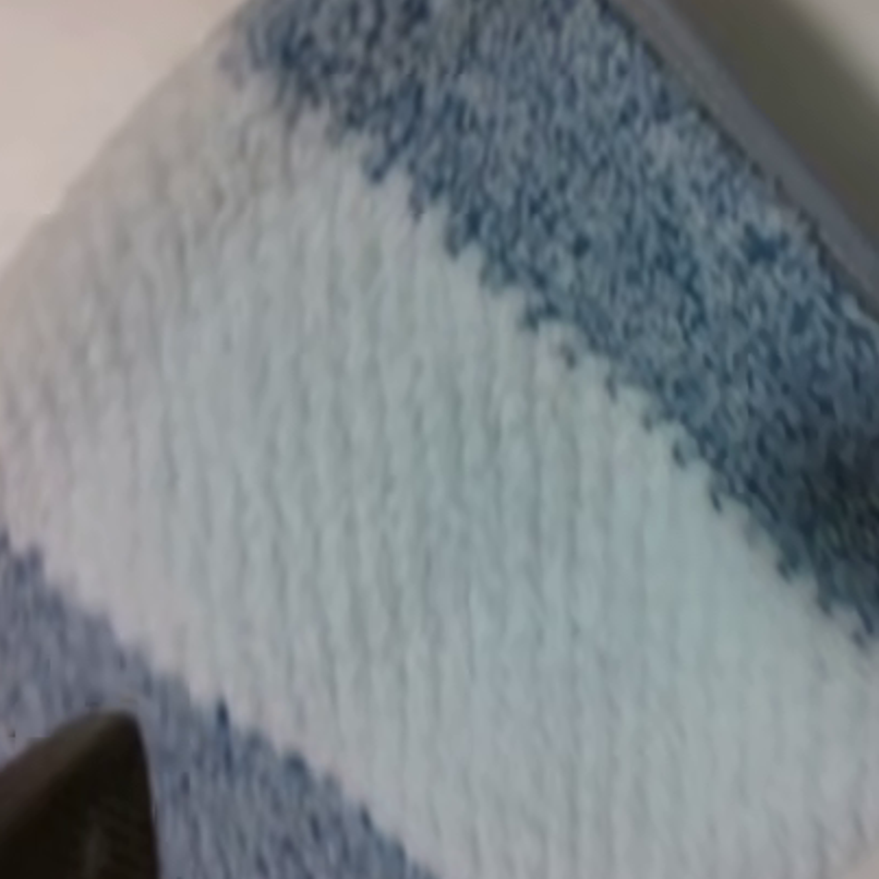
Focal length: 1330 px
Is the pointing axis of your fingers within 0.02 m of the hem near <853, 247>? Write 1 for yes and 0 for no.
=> 0
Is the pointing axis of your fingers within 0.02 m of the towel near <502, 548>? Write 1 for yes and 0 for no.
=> 0
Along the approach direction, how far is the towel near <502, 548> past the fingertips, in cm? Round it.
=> 10 cm
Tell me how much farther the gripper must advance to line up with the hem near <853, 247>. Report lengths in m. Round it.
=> 0.10 m
